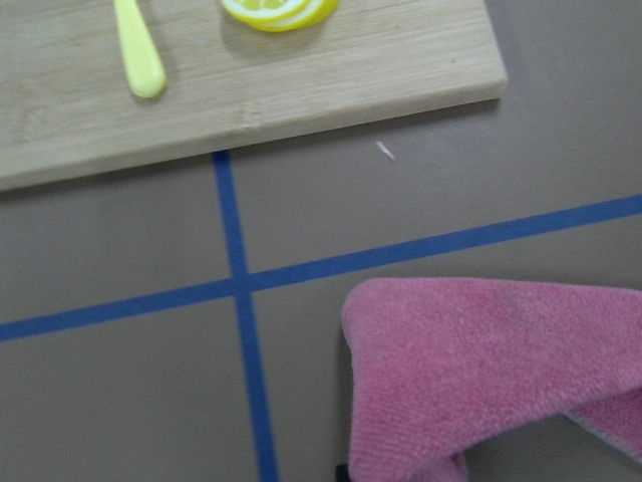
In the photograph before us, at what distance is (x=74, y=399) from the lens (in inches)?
9.78

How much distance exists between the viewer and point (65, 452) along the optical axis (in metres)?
0.24

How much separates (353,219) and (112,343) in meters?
0.15

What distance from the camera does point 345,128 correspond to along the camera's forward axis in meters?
0.27

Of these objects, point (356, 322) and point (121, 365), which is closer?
point (356, 322)

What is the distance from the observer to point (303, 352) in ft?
0.79

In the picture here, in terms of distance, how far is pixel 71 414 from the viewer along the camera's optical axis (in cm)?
24.6

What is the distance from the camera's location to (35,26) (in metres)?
0.30

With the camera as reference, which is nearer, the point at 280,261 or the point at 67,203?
the point at 280,261

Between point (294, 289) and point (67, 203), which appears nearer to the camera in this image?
point (294, 289)

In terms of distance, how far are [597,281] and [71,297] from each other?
0.926ft

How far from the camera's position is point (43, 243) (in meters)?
0.28

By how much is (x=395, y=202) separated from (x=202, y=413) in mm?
151

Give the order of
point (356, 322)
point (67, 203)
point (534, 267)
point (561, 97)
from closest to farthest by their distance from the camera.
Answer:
point (356, 322)
point (534, 267)
point (561, 97)
point (67, 203)

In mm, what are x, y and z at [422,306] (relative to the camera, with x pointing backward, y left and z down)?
(-203, -44, 29)

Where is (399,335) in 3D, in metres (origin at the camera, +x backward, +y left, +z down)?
(-0.195, -0.033, 0.040)

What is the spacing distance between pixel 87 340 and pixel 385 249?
0.17 meters

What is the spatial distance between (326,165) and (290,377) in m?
0.12

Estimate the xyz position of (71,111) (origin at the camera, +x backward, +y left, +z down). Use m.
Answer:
(-0.280, 0.151, -0.077)

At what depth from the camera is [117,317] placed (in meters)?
0.26

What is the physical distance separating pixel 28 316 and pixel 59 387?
46mm

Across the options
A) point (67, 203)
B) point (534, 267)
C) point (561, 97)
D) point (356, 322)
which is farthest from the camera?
point (67, 203)

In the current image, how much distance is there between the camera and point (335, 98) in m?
0.26
